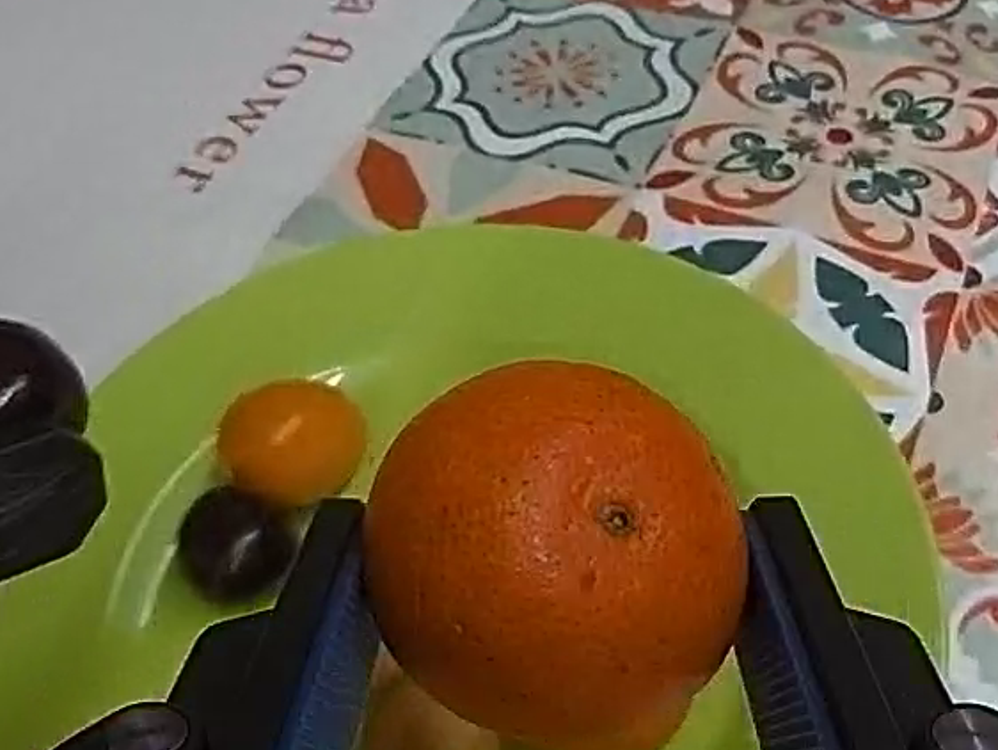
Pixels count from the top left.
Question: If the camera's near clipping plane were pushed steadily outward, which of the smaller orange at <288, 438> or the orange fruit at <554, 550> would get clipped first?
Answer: the orange fruit

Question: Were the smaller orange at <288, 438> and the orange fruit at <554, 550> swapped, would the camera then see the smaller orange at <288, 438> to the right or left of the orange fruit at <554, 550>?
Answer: right

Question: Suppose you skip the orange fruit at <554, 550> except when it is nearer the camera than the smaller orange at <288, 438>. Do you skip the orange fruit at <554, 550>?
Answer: no

